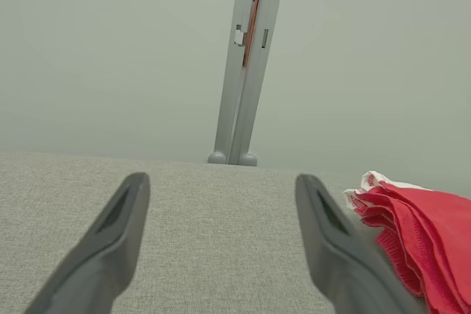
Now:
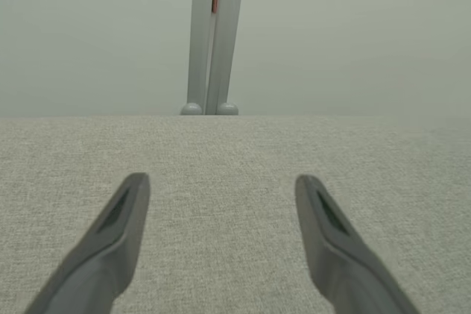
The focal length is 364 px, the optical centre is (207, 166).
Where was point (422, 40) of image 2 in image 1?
[422, 112]
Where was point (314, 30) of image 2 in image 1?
[326, 99]
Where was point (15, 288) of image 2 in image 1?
hidden
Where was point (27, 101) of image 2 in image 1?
[84, 140]
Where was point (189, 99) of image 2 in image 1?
[216, 148]
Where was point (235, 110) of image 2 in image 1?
[255, 160]
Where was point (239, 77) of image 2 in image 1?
[260, 133]
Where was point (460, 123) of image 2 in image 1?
[434, 186]
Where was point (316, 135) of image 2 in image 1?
hidden
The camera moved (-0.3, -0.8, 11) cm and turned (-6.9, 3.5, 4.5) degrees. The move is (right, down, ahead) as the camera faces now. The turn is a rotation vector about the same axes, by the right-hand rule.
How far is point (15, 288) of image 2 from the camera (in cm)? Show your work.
In image 1: hidden, so can't triangulate
Estimated depth ≈ 16.6 cm
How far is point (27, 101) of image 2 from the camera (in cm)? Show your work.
In image 1: (84, 140)
Lens distortion: small
With the camera's turn undone = (84, 140) rotated by (6.9, -3.5, -4.5) degrees = (53, 105)
Disparity in x = 53 - 27 = 26 px
Pixels from centre = 53 - 207 = -154 px
Depth = (focal length × move right - pixels from centre × move ahead) / disparity = (364 × (-0.3) - (-154) × 11) / 26 = (-109.2 - (-1694)) / 26 = 1584.8 / 26 = 61.0 cm
